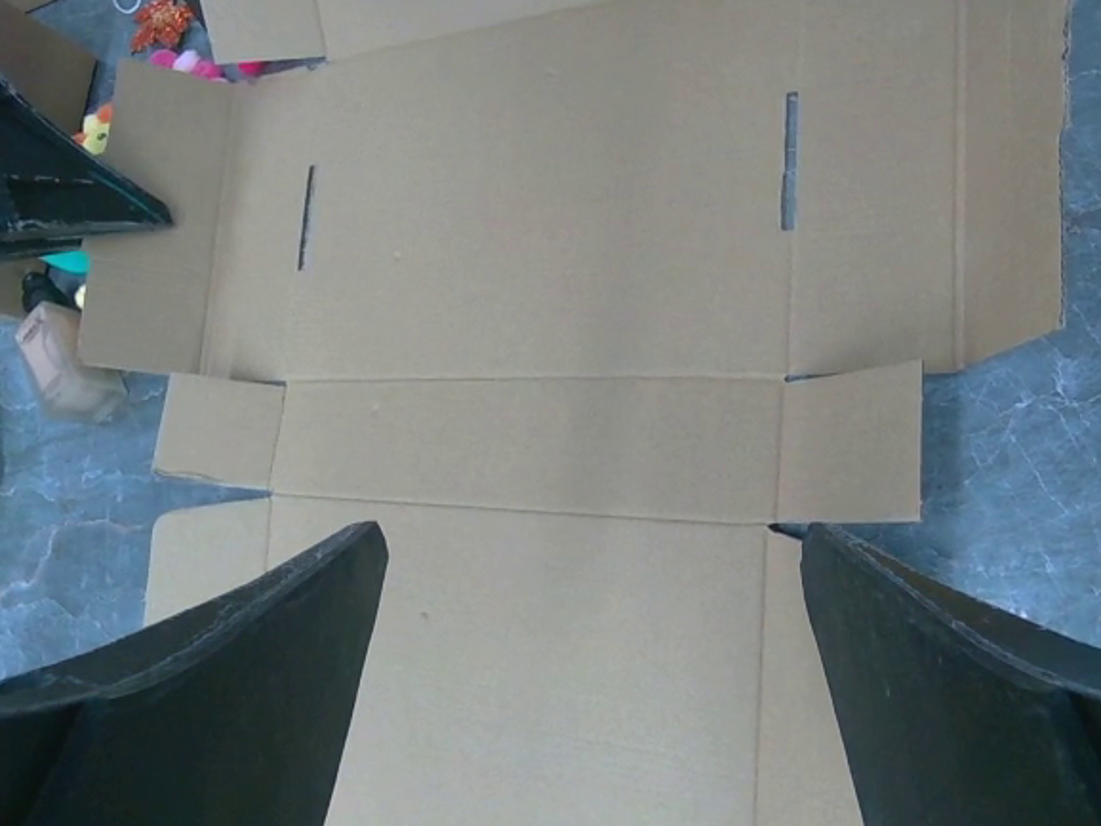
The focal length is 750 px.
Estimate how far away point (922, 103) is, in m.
0.288
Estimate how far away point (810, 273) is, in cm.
29.6
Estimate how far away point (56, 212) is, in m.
0.363
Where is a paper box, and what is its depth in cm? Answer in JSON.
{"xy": [486, 290], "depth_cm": 35.2}
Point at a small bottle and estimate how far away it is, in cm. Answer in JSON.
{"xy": [77, 394], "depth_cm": 42.0}
